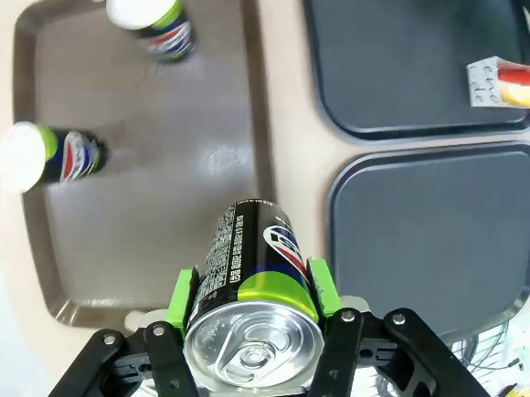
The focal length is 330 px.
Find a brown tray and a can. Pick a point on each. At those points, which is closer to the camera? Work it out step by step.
Brown tray: pixel (114, 235), depth: about 34.8 cm
Can: pixel (254, 337), depth: about 10.2 cm
Depths: 10.2 < 34.8
Closer: can
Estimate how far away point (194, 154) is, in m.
0.333
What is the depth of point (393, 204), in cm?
34.4
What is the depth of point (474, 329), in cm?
37.6
